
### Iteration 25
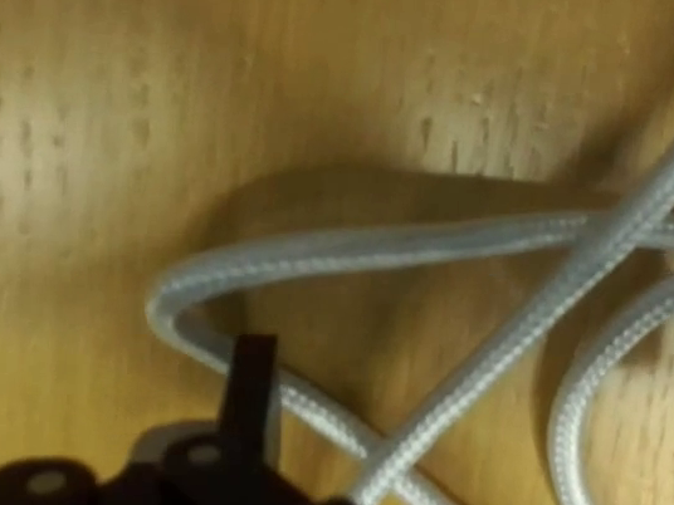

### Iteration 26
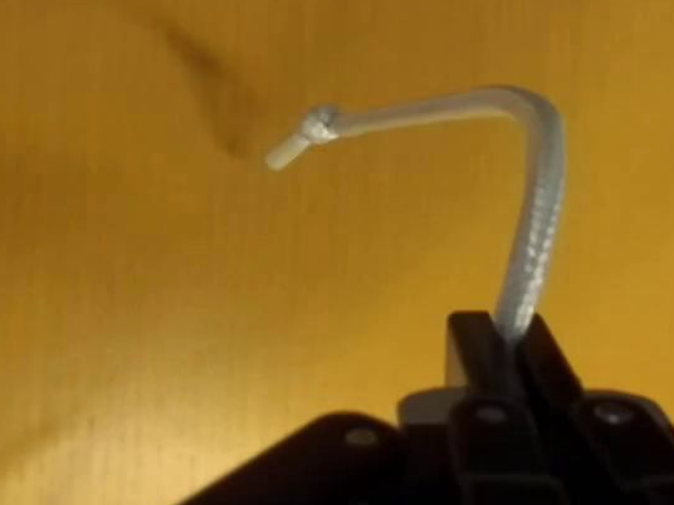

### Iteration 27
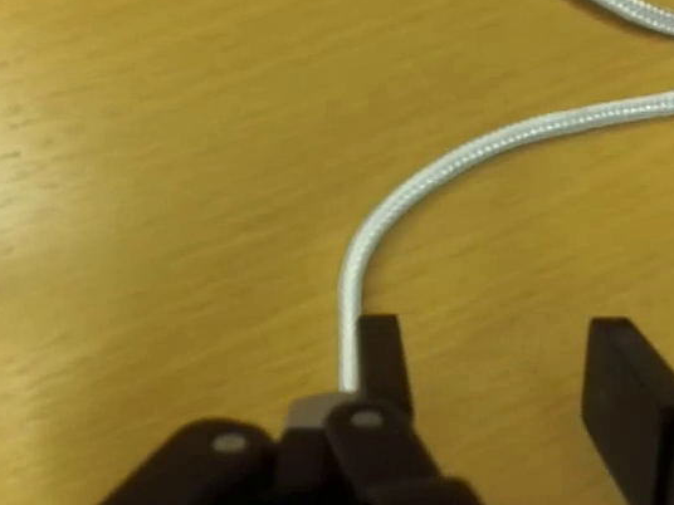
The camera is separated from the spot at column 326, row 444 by 4.9 inches.
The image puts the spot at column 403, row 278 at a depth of 9.0 inches.
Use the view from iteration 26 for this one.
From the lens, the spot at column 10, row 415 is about 10.6 inches away.
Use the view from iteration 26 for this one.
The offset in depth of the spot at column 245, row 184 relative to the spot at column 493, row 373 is 6.2 inches.
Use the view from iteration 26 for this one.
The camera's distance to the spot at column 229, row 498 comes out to 4.2 inches.
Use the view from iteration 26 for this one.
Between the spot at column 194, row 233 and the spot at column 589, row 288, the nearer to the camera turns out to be the spot at column 194, row 233.
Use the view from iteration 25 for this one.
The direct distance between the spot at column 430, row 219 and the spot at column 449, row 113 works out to 0.7 inches.
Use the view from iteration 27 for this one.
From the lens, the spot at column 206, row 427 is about 4.7 inches away.
